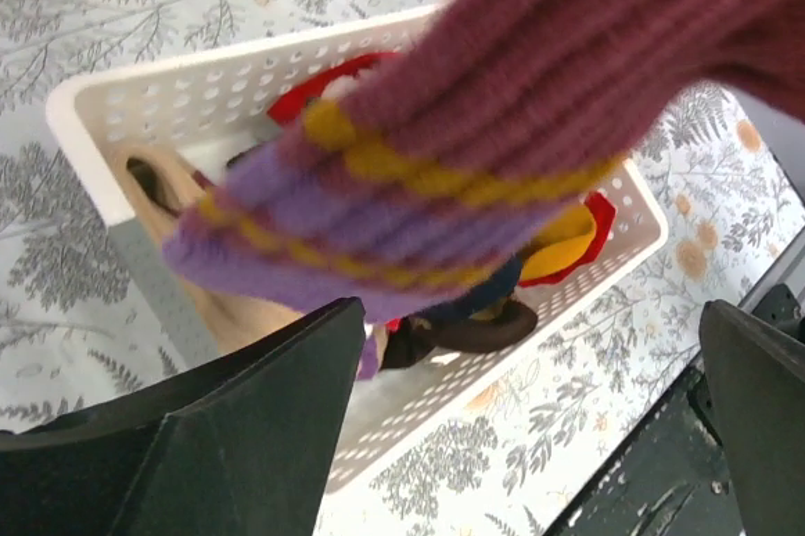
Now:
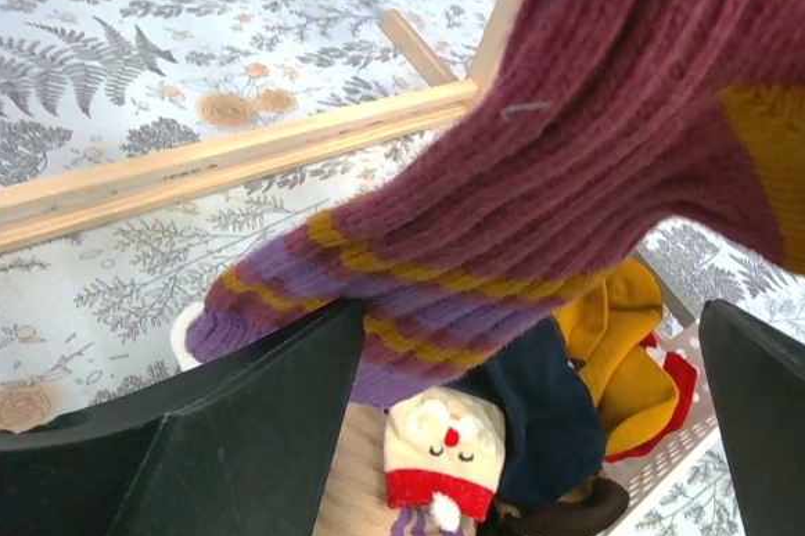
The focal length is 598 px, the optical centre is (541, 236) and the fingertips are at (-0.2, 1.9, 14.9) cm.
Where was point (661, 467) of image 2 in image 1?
[570, 295]
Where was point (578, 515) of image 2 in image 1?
[487, 331]
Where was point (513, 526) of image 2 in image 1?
[424, 337]
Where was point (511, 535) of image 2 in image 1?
[422, 345]
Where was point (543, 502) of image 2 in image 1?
[455, 318]
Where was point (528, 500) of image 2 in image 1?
[441, 316]
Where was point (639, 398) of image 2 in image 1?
[558, 229]
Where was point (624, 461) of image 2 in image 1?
[535, 287]
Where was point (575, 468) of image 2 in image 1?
[490, 292]
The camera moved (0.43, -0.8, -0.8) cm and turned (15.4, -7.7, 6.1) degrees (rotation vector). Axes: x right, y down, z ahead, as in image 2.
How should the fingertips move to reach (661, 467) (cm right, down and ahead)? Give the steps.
Same point in image 1: (570, 295)
Lens distortion: small, but there's too little parallax to triangulate reliably
Depth ≈ 35.9 cm
Right of the camera = (x - centre x) * depth / focal length = (661 - 541) * 35.9 / 598 = 7.2 cm
Down from the camera = (y - centre y) * depth / focal length = (467 - 236) * 35.9 / 598 = 13.9 cm
Offset = (right, down, depth) - fingertips = (7.2, 13.9, 35.9) - (-0.2, 1.9, 14.9) = (7.4, 12.0, 21.0) cm
Between the fingers? no
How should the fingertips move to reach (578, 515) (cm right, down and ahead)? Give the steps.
Same point in image 1: (487, 331)
Lens distortion: small
Corrected for the turn = (487, 331) rotated by (-15.4, 7.7, -6.1) degrees = (587, 509)
Shift in x = 587 - 578 = 9 px, too small to triangulate
Depth ≈ 30.6 cm
Right of the camera = (x - centre x) * depth / focal length = (578 - 541) * 30.6 / 598 = 1.9 cm
Down from the camera = (y - centre y) * depth / focal length = (515 - 236) * 30.6 / 598 = 14.3 cm
Offset = (right, down, depth) - fingertips = (1.9, 14.3, 30.6) - (-0.2, 1.9, 14.9) = (2.1, 12.4, 15.7) cm
Between the fingers? no
